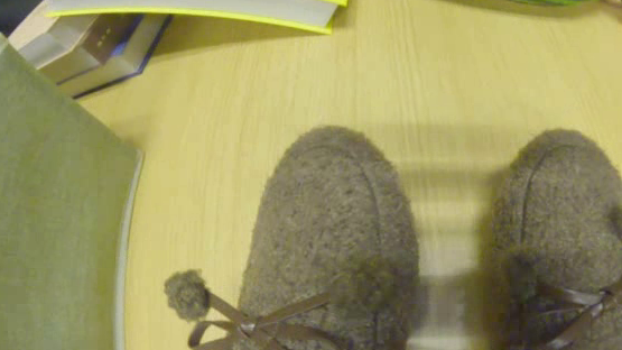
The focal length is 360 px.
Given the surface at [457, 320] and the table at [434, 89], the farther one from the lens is the table at [434, 89].
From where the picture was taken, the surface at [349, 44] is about 27.3 centimeters away.
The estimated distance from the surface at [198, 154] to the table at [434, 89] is 17.4 centimeters.
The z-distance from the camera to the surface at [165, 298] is 21.4 centimeters.
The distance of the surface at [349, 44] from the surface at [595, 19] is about 26.8 centimeters.
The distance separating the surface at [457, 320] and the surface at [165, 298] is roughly 18.3 centimeters.
